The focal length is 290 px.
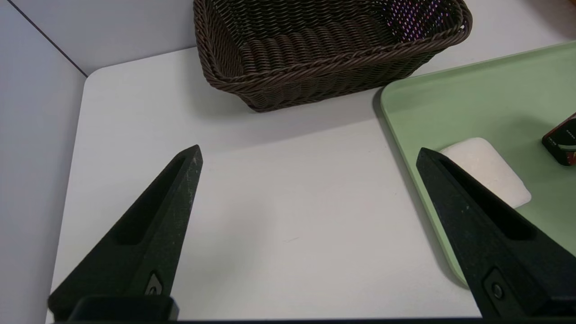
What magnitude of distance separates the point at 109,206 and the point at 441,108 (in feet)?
1.460

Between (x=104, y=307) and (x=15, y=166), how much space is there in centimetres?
38.5

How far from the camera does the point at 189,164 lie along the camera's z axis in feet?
0.353

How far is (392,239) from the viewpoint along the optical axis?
0.311 meters

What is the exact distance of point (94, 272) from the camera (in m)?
0.066

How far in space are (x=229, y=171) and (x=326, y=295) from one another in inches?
7.24

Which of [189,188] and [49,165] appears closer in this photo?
[189,188]

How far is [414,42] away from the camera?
30.8 centimetres

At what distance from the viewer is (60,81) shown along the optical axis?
1.402 feet

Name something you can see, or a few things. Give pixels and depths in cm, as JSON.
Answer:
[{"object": "dark basket", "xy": [333, 67], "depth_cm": 30.2}, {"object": "white soap bar", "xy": [484, 173], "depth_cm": 30.3}, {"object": "light green tray", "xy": [450, 89], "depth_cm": 39.0}]

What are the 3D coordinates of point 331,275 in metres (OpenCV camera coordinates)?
(0.045, 0.118, 0.300)

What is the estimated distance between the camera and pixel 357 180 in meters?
0.346

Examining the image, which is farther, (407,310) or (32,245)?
(32,245)

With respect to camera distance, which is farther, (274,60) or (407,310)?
(274,60)

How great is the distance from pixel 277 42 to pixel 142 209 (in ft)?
1.360

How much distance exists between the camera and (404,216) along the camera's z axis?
0.320m

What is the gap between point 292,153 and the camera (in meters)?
0.371

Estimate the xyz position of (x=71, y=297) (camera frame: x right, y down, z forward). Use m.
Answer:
(-0.046, 0.028, 0.060)
